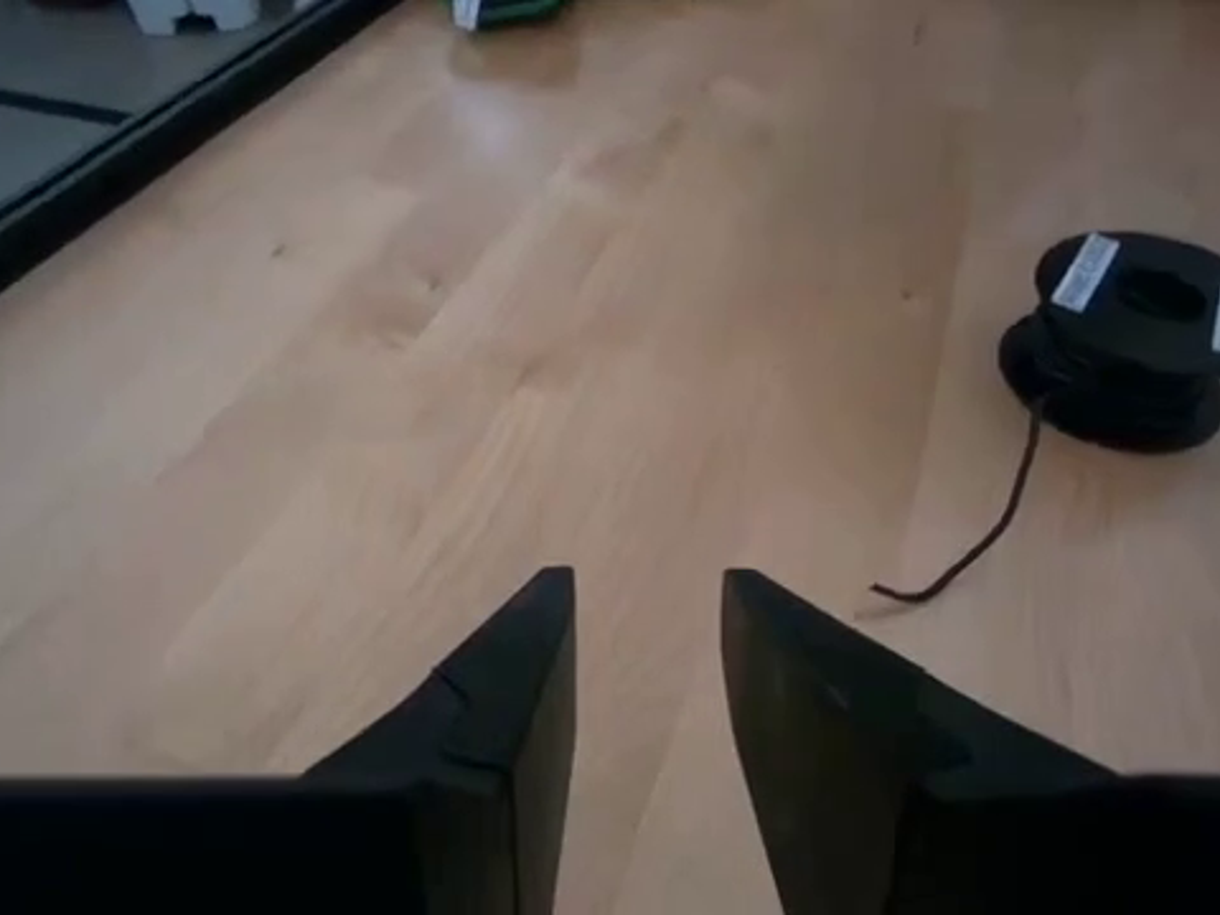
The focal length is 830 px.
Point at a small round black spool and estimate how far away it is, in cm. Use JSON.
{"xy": [1114, 364], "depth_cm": 23.1}
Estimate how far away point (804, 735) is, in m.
0.076
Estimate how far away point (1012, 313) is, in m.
0.291
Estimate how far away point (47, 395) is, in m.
0.280
